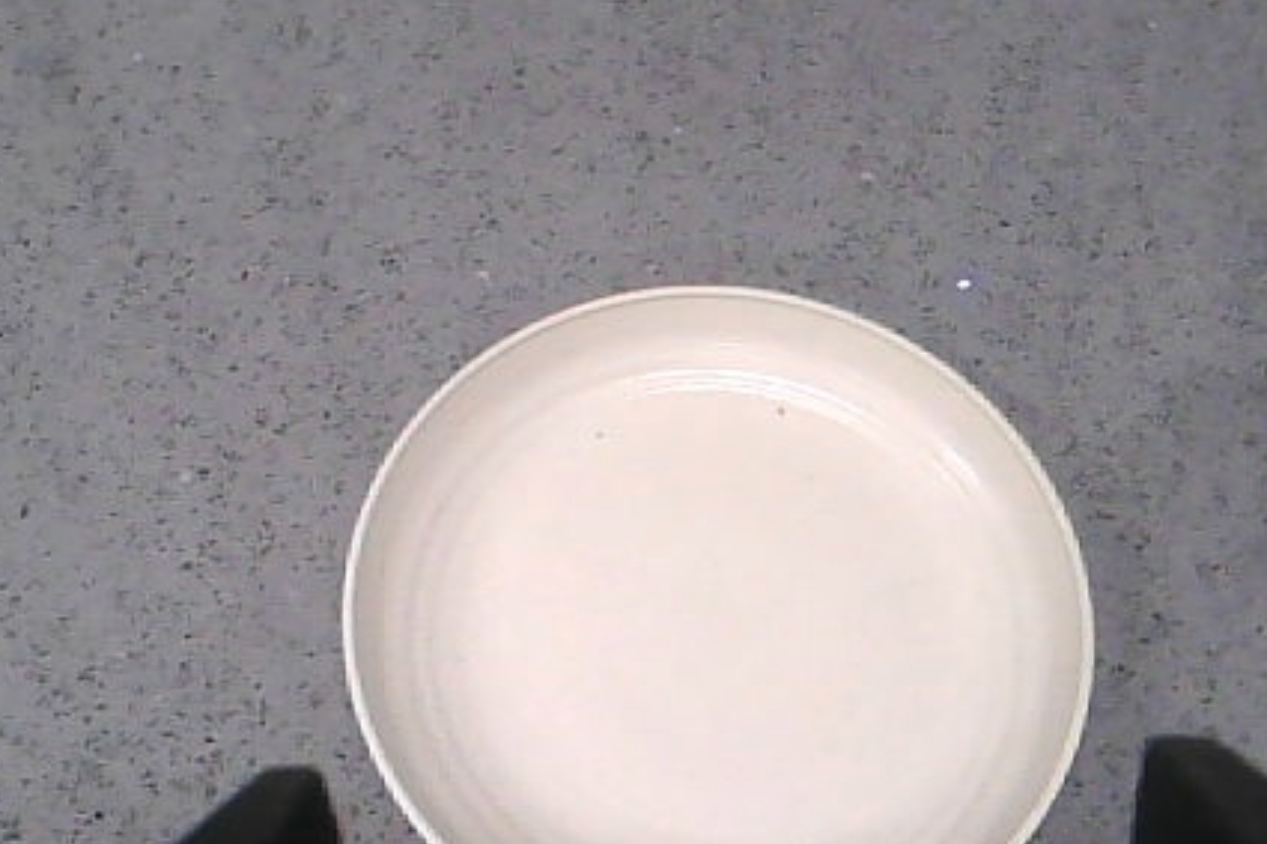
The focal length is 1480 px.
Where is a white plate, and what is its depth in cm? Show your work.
Location: (716, 600)
Edge pixels: (347, 632), (1089, 632)
Span in the image = 1089 - 347 = 742 px
Real span ≈ 19.0 cm
Depth = focal length × real span / span in the image = 1480 × 19.0 / 742 = 37.9 cm
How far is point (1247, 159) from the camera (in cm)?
51.3
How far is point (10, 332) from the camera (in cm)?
43.7
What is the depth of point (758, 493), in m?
0.42
